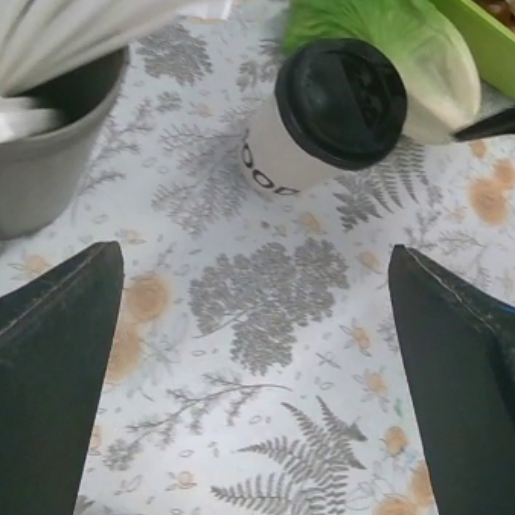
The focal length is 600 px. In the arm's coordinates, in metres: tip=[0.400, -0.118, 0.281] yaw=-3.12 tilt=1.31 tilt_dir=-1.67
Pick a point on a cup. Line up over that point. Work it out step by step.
Cup: pixel (331, 119)
Going straight down, the gripper lands at: (82, 367)
Gap right in the picture ≈ 0.111 m
Gap up in the picture ≈ 0.139 m
Picture right, in the arm's axes = (cos(yaw), sin(yaw)) = (cos(-3.12), sin(-3.12)) = (-1.000, -0.022)
Picture up, in the arm's axes = (-sin(yaw), cos(yaw)) = (0.022, -1.000)
Move = gap right · picture right + gap up · picture up = 0.111 · (-1.000, -0.022) + 0.139 · (0.022, -1.000) = (-0.108, -0.141) m
Target = tip + move = (0.400, -0.118) + (-0.108, -0.141) = (0.292, -0.259) m
Length of the move = √((-0.108)² + (-0.141)²) = 0.178 m
Lined up already (within 0.02 m)? 0.178 ≥ 0.02, so no
